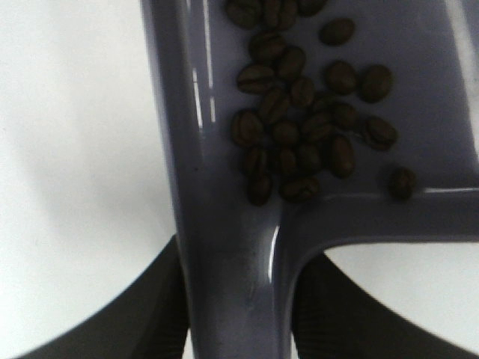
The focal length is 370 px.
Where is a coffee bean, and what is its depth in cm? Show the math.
Pixel: (255, 78)
Endpoints: (236, 79), (274, 79)
Size in pixels = 274 − 236 = 38 px
True size ≈ 1.0 cm
Depth = focal length × true size / size in pixels = 370 × 1.0 / 38 = 9.7 cm
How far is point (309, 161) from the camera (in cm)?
10.8
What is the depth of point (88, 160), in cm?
12.2
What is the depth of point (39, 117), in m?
0.119
